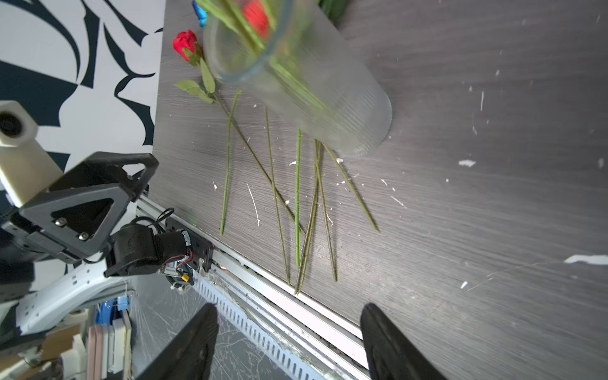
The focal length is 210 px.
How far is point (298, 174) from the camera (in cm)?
31.4
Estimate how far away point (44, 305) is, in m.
0.390
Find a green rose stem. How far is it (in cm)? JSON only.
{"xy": [288, 276], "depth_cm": 34.4}
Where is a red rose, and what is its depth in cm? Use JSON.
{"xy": [184, 40], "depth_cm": 44.6}
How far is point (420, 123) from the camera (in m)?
0.241
